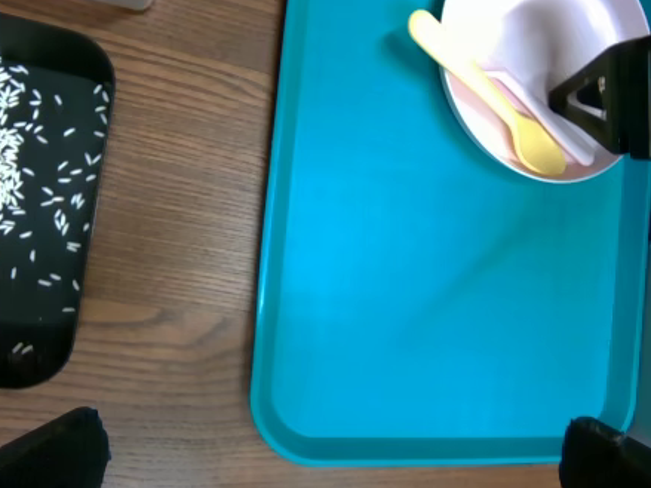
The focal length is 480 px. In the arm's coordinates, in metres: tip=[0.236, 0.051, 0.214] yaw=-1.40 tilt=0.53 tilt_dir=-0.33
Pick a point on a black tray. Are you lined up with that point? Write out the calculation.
Black tray: at (12, 309)
Where the gripper would land: (239, 318)
Error right in the image ~ -0.130 m
Error up in the image ~ 0.008 m
Image right, in the arm's axes = (cos(yaw), sin(yaw)) = (cos(-1.40), sin(-1.40)) = (0.170, -0.985)
Image up, in the arm's axes = (-sin(yaw), cos(yaw)) = (0.985, 0.170)
Move = error right * image right + error up * image up = -0.130 * (0.170, -0.985) + 0.008 * (0.985, 0.170) = (-0.014, 0.129) m
Goal = tip + move = (0.236, 0.051) + (-0.014, 0.129) = (0.222, 0.180) m
Distance to move = sqrt((-0.014)**2 + 0.129**2) = 0.130 m
Lined up (within 0.02 m)? 0.130 >= 0.02, so no
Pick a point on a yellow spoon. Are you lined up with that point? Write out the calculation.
Yellow spoon: at (539, 153)
Where the gripper would land: (239, 318)
Error right in the image ~ 0.213 m
Error up in the image ~ 0.118 m
Image right, in the arm's axes = (cos(yaw), sin(yaw)) = (cos(-1.40), sin(-1.40)) = (0.170, -0.985)
Image up, in the arm's axes = (-sin(yaw), cos(yaw)) = (0.985, 0.170)
Move = error right * image right + error up * image up = 0.213 * (0.170, -0.985) + 0.118 * (0.985, 0.170) = (0.152, -0.190) m
Goal = tip + move = (0.236, 0.051) + (0.152, -0.190) = (0.388, -0.139) m
Distance to move = sqrt(0.152**2 + (-0.190)**2) = 0.243 m
Lined up (within 0.02 m)? 0.243 >= 0.02, so no
